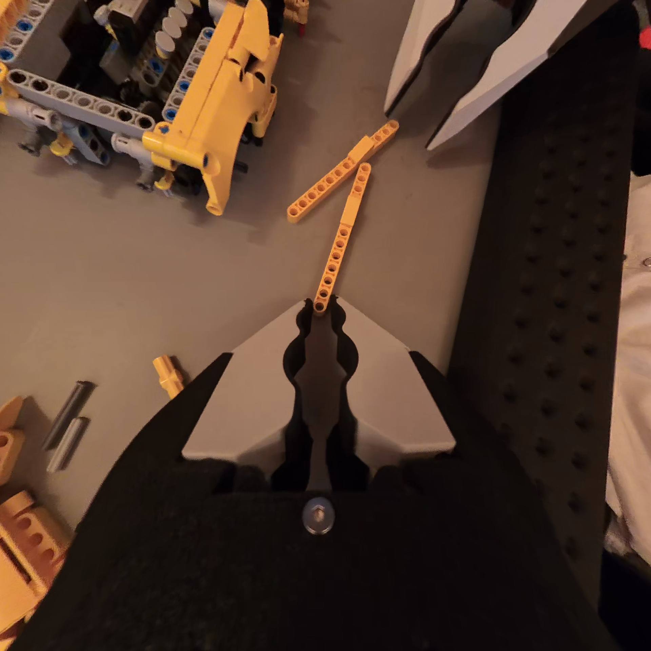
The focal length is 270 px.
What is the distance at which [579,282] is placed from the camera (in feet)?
0.56

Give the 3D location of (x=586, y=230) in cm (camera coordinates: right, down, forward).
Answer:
(17.1, -6.2, 17.9)

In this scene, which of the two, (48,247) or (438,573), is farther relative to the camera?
(48,247)

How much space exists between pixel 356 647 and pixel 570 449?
17.2cm

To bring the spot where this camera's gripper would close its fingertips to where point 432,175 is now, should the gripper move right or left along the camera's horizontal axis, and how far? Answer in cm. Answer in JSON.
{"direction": "right", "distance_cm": 7.5}

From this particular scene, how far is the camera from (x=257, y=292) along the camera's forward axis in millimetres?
154

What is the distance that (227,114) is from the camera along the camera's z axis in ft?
0.39

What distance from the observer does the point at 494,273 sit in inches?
6.57

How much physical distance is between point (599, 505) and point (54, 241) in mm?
316

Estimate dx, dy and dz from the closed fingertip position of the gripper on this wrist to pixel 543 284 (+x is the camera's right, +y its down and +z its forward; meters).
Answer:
(0.132, -0.010, 0.013)

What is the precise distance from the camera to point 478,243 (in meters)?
0.18

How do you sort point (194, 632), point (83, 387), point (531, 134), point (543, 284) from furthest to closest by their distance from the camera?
point (531, 134)
point (543, 284)
point (83, 387)
point (194, 632)

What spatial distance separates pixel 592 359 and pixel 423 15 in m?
0.21

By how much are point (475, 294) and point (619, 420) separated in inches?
4.78

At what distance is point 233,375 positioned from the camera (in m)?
0.09

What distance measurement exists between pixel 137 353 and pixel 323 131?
176 millimetres

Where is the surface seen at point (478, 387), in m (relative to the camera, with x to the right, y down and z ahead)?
(0.084, 0.034, 0.150)

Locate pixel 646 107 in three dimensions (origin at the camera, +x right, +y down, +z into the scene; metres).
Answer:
(0.322, -0.219, 0.274)

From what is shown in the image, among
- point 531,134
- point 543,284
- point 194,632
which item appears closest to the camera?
point 194,632

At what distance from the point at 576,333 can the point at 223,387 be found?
0.653 ft

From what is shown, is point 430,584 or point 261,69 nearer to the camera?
point 430,584

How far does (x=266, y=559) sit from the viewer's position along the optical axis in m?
0.04

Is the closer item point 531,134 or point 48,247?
point 48,247

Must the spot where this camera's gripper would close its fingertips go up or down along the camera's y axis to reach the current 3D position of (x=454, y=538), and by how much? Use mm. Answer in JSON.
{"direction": "down", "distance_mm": 51}

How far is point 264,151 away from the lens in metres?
0.17

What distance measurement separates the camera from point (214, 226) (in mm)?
157

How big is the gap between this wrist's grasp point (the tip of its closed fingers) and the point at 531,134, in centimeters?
18.9
